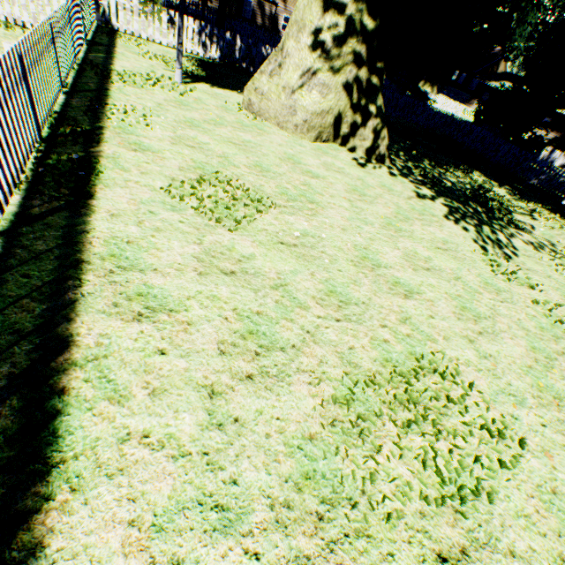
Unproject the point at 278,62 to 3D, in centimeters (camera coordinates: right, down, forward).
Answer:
(-12, -678, 870)

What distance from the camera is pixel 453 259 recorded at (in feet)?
20.7

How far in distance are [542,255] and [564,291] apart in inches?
89.6

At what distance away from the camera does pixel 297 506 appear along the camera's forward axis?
224cm

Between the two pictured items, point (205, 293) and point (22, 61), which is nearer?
point (205, 293)

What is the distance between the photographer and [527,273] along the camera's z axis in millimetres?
7109

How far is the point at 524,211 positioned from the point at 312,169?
1096cm

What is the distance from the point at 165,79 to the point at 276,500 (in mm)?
11248

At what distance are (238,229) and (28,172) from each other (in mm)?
3065

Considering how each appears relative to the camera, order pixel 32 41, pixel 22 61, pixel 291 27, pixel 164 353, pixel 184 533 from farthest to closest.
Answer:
pixel 291 27 > pixel 32 41 > pixel 22 61 > pixel 164 353 > pixel 184 533

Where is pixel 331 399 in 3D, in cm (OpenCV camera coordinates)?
(52, 124, 299)

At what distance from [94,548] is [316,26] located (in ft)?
35.5

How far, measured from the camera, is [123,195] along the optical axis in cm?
434

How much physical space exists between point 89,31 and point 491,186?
61.5 ft

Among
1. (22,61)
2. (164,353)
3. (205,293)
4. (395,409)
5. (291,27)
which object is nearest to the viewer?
(164,353)

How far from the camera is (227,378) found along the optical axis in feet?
9.21

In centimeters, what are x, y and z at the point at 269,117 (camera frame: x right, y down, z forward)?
(-42, -540, 926)

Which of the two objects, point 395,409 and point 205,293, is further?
point 205,293

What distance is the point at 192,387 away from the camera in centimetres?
264

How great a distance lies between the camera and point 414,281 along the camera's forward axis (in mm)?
5168

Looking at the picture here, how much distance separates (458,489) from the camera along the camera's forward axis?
8.83 ft

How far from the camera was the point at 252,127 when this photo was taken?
8.55 metres

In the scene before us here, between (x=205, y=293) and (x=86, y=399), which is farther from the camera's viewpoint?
(x=205, y=293)
